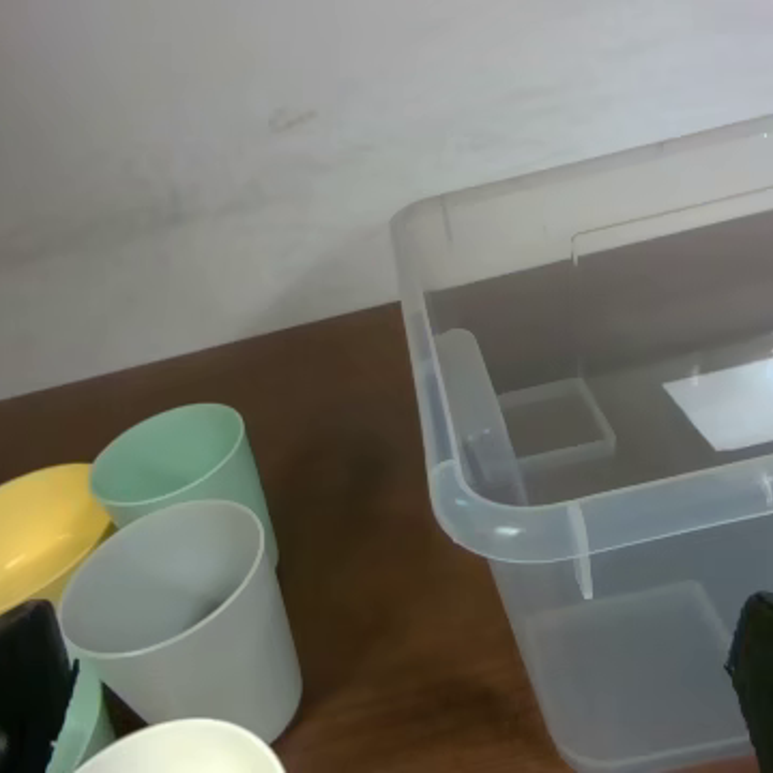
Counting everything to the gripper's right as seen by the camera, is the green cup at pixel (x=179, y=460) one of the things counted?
no
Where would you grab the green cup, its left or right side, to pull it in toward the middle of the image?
right
